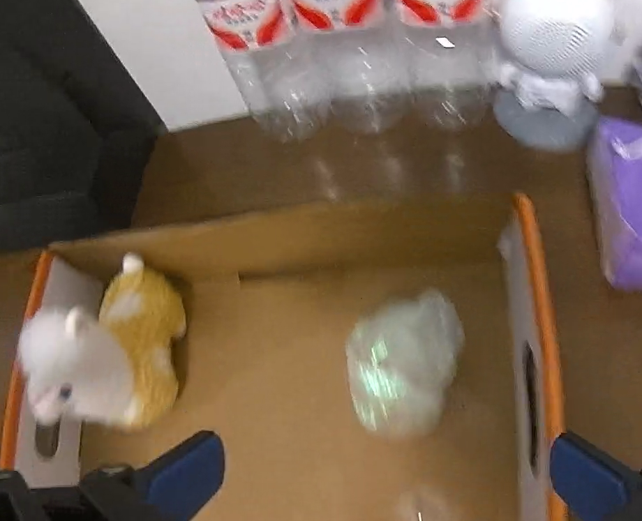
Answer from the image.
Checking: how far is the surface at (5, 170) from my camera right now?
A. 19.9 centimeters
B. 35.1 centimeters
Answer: B.
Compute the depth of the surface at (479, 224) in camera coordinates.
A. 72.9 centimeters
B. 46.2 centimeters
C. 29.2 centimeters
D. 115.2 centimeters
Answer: C.
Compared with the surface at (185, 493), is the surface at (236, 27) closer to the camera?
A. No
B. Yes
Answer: A.
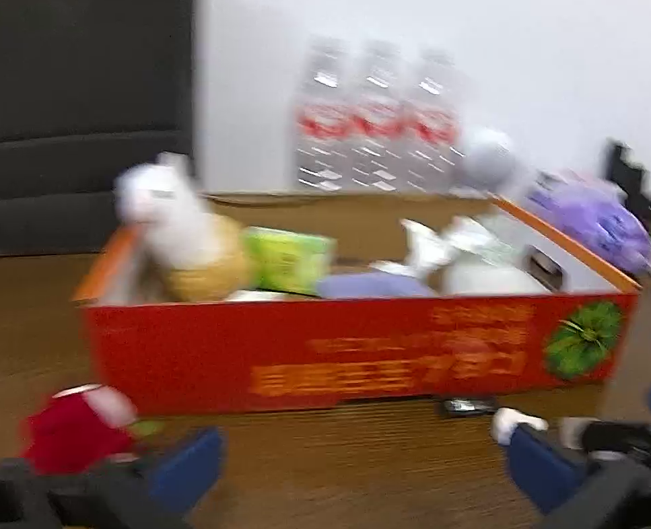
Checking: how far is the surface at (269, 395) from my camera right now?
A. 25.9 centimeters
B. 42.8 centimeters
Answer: A.
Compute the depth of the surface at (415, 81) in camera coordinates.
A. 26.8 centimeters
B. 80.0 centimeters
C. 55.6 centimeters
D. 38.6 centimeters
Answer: C.
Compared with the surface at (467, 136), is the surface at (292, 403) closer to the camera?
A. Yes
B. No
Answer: A.
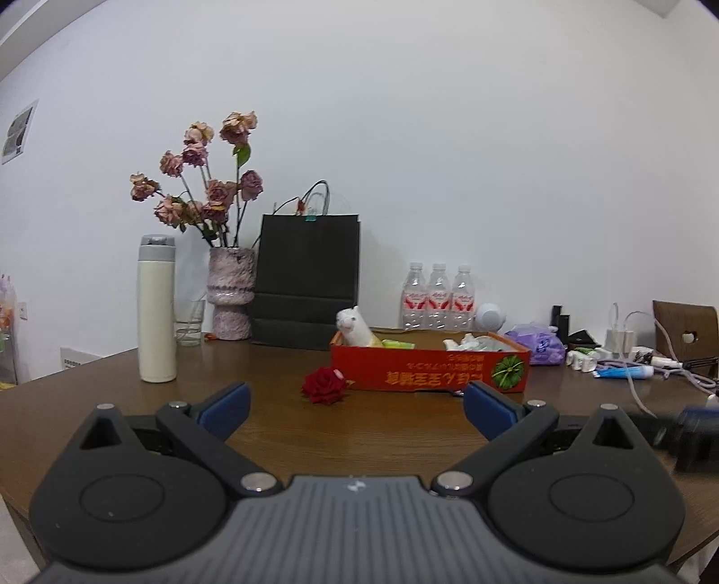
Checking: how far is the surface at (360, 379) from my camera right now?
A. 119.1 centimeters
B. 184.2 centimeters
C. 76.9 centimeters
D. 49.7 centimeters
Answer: D.
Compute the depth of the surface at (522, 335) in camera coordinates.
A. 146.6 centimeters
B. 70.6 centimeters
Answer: B.
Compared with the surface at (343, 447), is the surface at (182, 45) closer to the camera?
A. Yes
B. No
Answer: B.
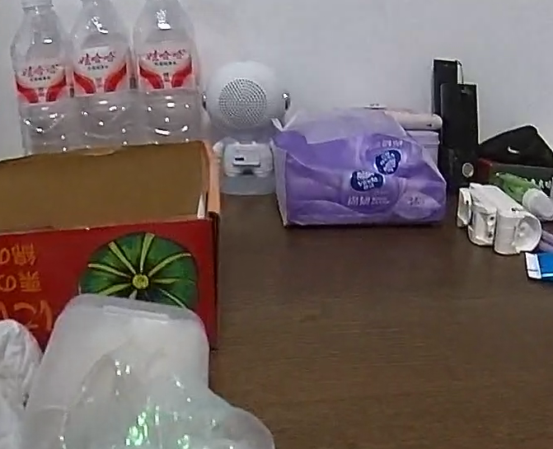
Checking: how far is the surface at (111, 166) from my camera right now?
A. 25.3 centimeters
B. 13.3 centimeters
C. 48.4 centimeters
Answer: C.
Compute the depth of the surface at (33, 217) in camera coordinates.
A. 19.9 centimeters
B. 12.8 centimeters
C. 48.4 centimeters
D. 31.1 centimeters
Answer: C.
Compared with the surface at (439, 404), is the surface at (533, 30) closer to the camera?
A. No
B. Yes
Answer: A.
